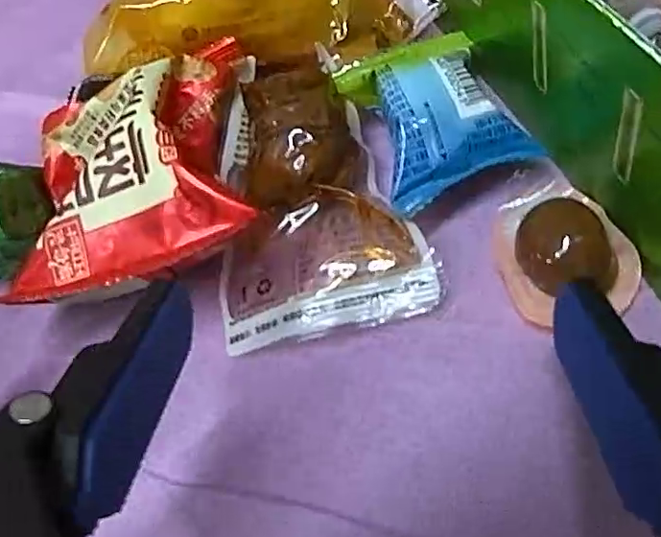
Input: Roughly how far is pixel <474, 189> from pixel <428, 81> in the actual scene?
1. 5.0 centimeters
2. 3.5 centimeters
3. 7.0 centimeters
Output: 2
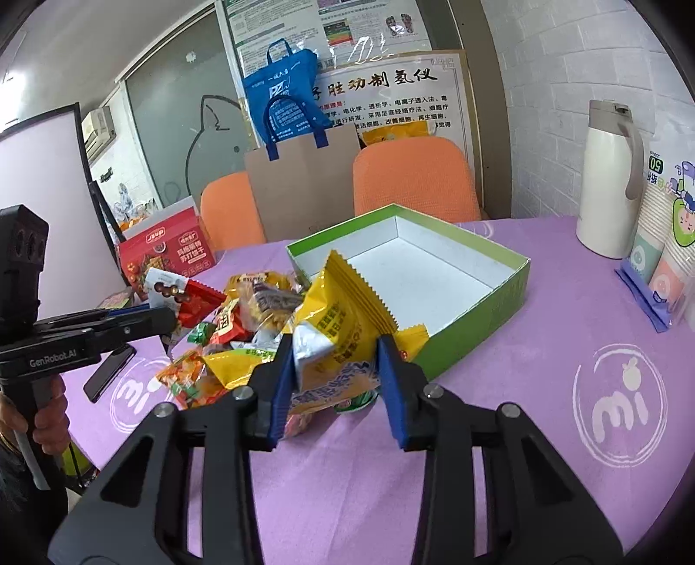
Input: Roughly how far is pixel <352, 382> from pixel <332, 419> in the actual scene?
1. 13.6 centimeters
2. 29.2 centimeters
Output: 1
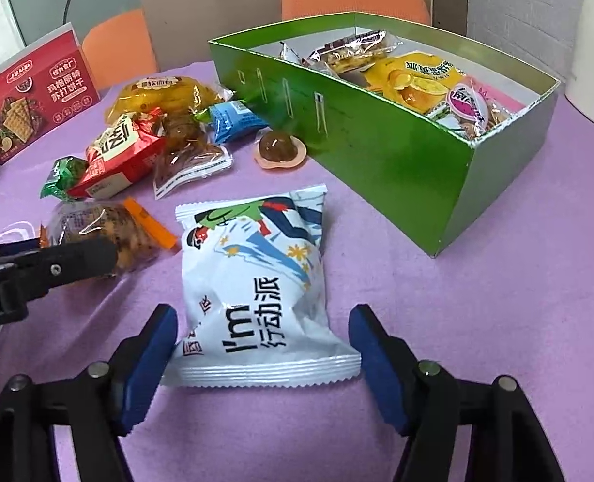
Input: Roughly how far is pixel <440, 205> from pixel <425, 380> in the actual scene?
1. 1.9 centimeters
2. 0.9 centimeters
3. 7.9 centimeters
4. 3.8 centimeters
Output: 3
